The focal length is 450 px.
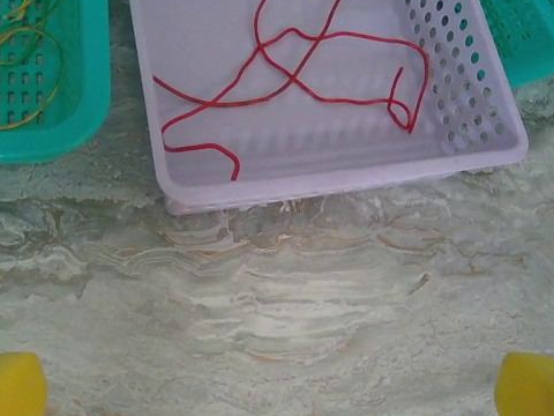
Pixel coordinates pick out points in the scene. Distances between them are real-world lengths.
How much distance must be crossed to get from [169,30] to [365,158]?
186mm

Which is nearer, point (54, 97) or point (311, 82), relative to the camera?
point (54, 97)

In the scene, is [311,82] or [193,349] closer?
[193,349]

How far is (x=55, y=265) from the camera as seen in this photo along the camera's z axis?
0.941 ft

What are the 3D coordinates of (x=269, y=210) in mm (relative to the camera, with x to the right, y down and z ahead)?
(-6, 2, 339)

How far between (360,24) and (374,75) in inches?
2.00

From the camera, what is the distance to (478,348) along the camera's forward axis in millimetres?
357

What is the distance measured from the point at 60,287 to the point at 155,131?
0.405ft

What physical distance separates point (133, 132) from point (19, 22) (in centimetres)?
11.3

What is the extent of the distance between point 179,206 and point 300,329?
0.122 meters

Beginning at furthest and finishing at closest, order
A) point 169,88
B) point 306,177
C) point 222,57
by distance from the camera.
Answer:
point 222,57
point 169,88
point 306,177

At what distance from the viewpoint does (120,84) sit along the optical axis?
33.2cm

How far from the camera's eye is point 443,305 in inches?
14.13

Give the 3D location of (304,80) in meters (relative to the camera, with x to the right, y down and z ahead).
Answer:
(0.022, -0.105, 0.375)

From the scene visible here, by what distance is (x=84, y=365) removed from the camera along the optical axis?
0.906 feet

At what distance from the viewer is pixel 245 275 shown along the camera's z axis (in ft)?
1.050

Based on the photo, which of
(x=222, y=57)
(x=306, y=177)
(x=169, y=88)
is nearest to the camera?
(x=306, y=177)

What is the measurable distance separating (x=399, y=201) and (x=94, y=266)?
0.238 meters

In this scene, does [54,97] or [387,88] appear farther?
[387,88]

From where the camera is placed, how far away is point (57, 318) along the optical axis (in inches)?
10.98

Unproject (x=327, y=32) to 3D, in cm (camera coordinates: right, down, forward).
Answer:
(4.3, -15.2, 39.3)

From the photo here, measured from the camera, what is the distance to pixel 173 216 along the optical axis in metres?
0.317

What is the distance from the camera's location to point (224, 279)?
12.42 inches
